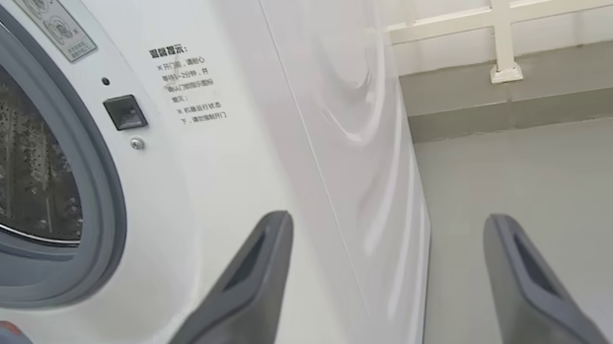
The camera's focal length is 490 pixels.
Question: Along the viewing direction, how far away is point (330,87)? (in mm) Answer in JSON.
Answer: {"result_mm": 365}

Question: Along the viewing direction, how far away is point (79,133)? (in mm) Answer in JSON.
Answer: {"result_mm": 323}

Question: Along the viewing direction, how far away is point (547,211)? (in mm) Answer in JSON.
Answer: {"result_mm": 741}

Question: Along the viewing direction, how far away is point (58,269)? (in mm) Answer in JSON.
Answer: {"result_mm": 444}

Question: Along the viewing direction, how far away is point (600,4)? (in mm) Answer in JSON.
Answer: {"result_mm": 865}

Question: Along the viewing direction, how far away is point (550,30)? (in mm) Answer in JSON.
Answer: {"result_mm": 1039}

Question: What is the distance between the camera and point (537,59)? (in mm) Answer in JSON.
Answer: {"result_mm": 1069}

